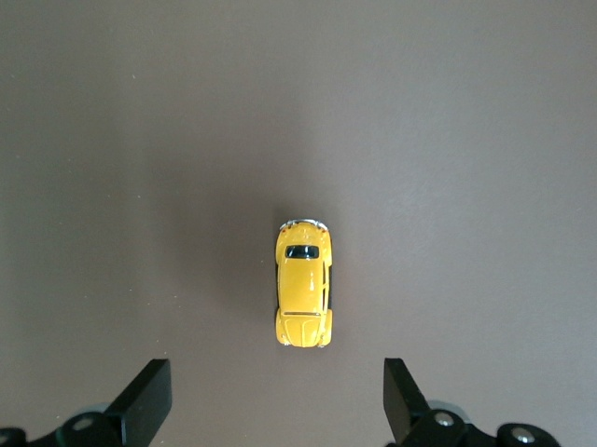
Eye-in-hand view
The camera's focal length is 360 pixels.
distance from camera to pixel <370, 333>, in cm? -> Around 31.2 cm.
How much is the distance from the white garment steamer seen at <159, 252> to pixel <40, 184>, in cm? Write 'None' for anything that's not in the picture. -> None
